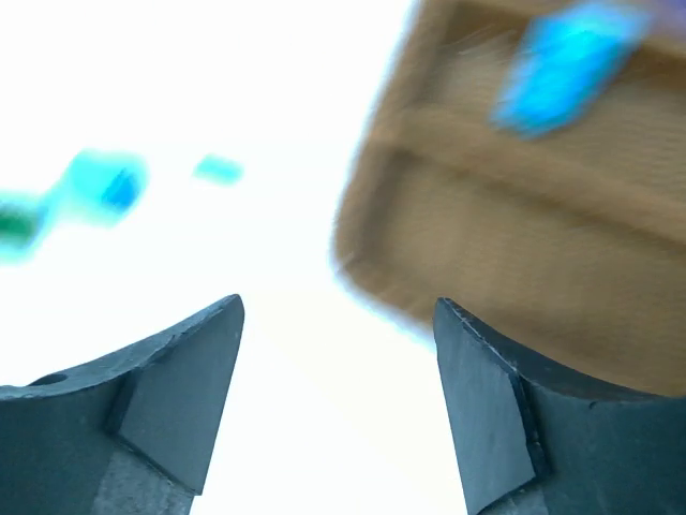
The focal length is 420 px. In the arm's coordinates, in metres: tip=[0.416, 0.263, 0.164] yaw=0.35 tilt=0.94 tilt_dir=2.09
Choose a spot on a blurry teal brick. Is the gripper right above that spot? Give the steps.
Blurry teal brick: pixel (220, 170)
Where the gripper would land: (390, 292)
Offset right in the picture ≈ -0.128 m
Offset up in the picture ≈ 0.089 m
Picture right, in the arm's axes = (cos(yaw), sin(yaw)) = (cos(0.35), sin(0.35)) = (0.939, 0.343)
Picture up, in the arm's axes = (-sin(yaw), cos(yaw)) = (-0.343, 0.939)
Move = offset right × picture right + offset up × picture up = -0.128 × (0.939, 0.343) + 0.089 × (-0.343, 0.939) = (-0.151, 0.040) m
Target = tip + move = (0.416, 0.263) + (-0.151, 0.040) = (0.265, 0.303) m
Distance to move = √((-0.151)² + 0.040²) = 0.156 m
Lined up (within 0.02 m)? 0.156 ≥ 0.02, so no
